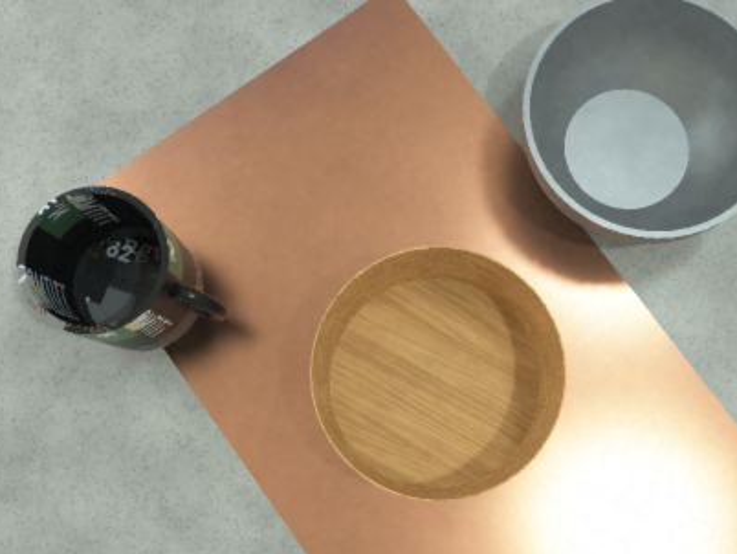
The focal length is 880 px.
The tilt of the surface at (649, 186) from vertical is 90 deg.
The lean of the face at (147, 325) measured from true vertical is 1 deg.
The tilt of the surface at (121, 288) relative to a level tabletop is 0 deg.
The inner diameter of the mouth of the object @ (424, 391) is 15.4 cm.
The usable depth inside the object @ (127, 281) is 9.4 cm.
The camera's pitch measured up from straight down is 12 deg.
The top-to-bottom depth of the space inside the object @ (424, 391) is 7.4 cm.
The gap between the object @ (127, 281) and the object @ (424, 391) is 6.4 cm.
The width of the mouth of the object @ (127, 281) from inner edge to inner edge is 8.1 cm.
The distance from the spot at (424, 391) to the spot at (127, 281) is 22.3 cm.
